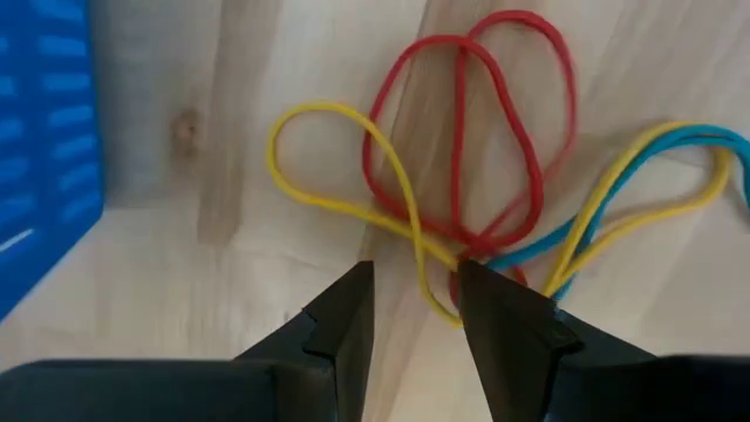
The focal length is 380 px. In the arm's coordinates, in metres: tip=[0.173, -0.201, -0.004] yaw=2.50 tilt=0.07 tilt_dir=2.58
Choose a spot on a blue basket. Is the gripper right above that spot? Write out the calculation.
Blue basket: at (50, 148)
Where the gripper would land: (410, 272)
Offset right in the image ≈ -0.080 m
Offset up in the image ≈ 0.042 m
Image right, in the arm's axes = (cos(yaw), sin(yaw)) = (cos(2.50), sin(2.50)) = (-0.801, 0.598)
Image up, in the arm's axes = (-sin(yaw), cos(yaw)) = (-0.598, -0.801)
Move = offset right * image right + offset up * image up = -0.080 * (-0.801, 0.598) + 0.042 * (-0.598, -0.801) = (0.039, -0.081) m
Target = tip + move = (0.173, -0.201) + (0.039, -0.081) = (0.212, -0.282) m
Distance to move = sqrt(0.039^2 + (-0.081)^2) = 0.090 m
Lined up (within 0.02 m)? 0.090 >= 0.02, so no
